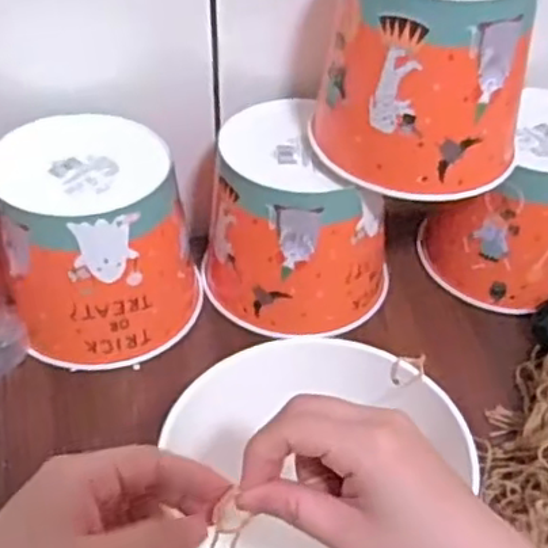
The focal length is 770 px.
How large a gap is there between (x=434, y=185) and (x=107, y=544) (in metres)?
0.36

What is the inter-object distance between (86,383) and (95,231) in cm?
13.2

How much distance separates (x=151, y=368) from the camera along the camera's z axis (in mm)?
620

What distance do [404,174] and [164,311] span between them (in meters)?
0.22

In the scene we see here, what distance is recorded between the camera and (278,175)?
59.4 cm

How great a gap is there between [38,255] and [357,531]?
0.35 meters

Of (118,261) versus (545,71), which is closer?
(118,261)

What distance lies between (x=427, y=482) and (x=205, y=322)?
0.38 m

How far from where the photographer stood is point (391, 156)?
55.3cm

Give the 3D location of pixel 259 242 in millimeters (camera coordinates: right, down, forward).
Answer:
(-11, -24, 606)

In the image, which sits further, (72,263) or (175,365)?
(175,365)

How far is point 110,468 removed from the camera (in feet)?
1.05

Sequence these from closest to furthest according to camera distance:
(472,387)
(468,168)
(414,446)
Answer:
(414,446), (468,168), (472,387)

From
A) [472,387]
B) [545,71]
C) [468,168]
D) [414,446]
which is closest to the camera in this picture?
[414,446]

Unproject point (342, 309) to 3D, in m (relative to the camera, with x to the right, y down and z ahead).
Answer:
(0.057, 0.030, 0.641)

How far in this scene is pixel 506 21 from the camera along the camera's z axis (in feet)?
1.64

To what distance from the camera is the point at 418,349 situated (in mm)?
652

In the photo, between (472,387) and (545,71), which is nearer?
(472,387)

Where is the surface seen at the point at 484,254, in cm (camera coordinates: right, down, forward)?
(18.1, -1.7, 65.8)

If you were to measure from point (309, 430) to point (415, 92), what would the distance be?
29.4 cm

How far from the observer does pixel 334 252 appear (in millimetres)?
606

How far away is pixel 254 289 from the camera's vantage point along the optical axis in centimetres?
63.1

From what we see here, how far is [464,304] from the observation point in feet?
2.24
